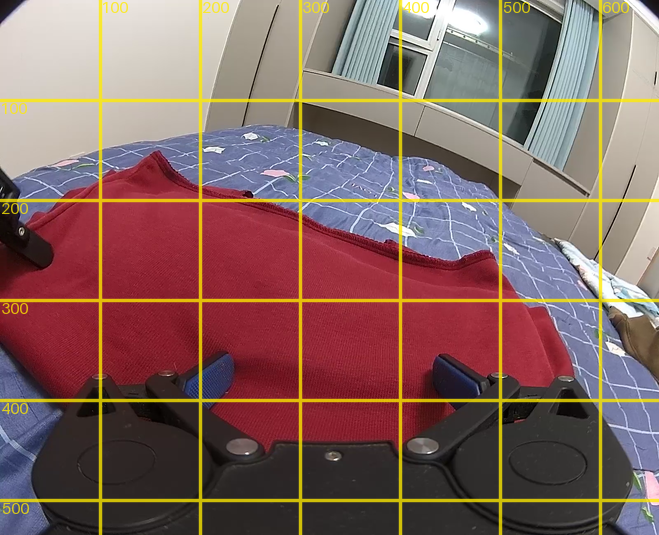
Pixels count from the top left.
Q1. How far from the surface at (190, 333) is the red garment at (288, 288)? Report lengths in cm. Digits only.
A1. 6.5

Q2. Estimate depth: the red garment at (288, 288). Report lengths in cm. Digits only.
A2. 18.7

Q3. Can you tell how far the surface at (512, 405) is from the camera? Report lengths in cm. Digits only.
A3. 8.0

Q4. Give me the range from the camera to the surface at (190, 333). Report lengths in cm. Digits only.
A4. 14.7

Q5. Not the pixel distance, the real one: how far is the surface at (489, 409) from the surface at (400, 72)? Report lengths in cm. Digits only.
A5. 244.5

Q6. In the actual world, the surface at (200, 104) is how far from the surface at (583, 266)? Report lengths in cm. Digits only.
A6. 207.5

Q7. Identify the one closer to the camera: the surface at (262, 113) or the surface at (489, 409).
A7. surface at (489, 409)

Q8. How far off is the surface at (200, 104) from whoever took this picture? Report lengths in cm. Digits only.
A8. 151.2

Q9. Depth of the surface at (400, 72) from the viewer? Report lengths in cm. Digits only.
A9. 186.1

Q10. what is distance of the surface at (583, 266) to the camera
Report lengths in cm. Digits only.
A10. 79.3

